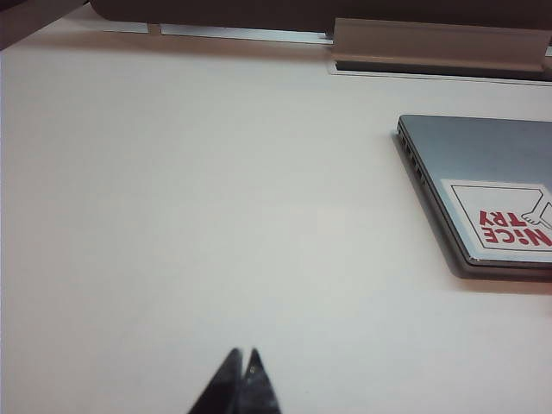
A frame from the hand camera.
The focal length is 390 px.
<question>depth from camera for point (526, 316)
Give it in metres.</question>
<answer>0.258</answer>
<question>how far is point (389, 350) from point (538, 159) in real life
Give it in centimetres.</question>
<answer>27.5</answer>
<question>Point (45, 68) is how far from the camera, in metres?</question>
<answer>0.574</answer>
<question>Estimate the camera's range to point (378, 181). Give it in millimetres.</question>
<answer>377</answer>
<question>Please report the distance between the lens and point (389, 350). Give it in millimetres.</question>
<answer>233</answer>
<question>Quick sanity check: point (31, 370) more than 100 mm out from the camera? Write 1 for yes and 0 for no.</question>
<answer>1</answer>
